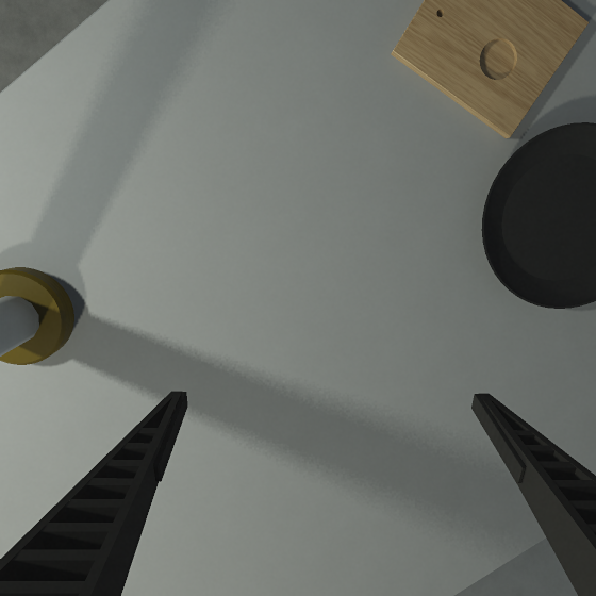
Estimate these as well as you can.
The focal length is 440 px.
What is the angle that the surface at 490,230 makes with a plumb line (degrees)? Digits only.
59

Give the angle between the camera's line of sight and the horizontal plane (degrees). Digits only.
77

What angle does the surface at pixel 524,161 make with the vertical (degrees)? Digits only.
64

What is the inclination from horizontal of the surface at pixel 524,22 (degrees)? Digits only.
0

